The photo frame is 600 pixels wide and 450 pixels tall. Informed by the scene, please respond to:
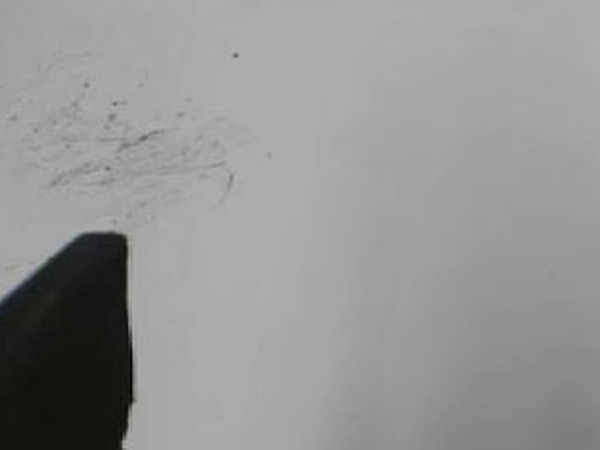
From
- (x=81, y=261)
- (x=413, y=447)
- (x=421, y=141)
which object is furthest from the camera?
(x=421, y=141)

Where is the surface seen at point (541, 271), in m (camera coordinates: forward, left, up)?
(0.369, -0.092, -0.018)

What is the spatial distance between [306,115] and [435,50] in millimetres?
67

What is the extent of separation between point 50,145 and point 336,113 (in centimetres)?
11.8

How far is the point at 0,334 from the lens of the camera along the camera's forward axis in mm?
97

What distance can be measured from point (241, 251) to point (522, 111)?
0.133m

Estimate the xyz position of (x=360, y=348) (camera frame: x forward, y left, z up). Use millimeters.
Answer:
(359, -22, -44)

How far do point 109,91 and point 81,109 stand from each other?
14 mm

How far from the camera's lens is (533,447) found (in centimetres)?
33.9

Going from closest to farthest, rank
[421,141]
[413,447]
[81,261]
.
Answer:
[81,261]
[413,447]
[421,141]

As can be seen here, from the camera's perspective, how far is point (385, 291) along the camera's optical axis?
369 mm

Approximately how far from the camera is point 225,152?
1.325ft

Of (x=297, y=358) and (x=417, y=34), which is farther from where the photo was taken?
(x=417, y=34)

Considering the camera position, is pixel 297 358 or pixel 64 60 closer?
pixel 297 358

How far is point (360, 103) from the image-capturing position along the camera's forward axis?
412mm

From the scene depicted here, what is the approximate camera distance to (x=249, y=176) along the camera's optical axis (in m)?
0.397

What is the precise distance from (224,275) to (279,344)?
0.035 m

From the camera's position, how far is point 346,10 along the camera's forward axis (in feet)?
1.438

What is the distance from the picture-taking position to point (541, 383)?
34.9 centimetres

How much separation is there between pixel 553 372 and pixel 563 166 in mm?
88

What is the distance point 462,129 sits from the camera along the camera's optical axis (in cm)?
40.3

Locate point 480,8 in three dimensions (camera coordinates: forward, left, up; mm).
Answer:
(435, -83, 99)
